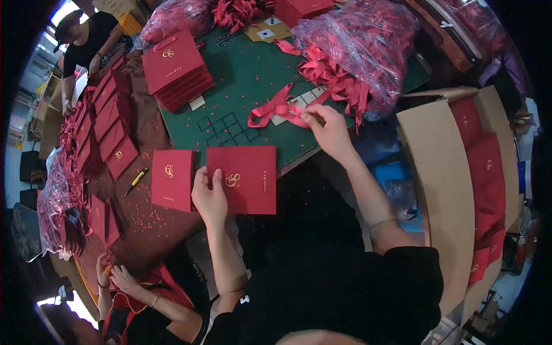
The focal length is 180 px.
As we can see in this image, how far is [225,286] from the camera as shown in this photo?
31.9 centimetres

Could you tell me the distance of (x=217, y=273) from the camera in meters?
0.329

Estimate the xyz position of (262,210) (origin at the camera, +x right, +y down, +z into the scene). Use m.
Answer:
(-0.026, 0.076, 0.357)

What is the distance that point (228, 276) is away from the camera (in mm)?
322

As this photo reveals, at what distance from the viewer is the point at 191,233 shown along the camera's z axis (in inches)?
15.48

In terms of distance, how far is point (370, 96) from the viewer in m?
0.351

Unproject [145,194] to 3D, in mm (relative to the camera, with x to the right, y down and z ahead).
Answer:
(-357, 57, 385)

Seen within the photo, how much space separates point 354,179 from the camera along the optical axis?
332 mm

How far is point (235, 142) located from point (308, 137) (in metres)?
0.162

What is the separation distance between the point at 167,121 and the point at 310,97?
37.1 centimetres

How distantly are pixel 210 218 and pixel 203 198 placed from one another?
0.039m

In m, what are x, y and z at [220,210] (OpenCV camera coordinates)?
(-0.102, 0.069, 0.309)

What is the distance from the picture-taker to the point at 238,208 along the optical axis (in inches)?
14.27

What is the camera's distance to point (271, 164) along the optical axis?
35.9 centimetres

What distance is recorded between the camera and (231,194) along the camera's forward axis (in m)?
0.359
